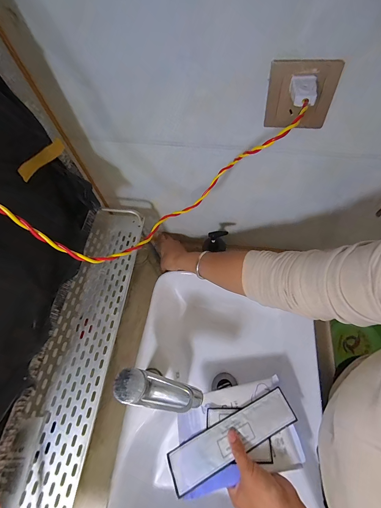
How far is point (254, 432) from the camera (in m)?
0.423
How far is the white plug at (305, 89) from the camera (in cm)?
30.9
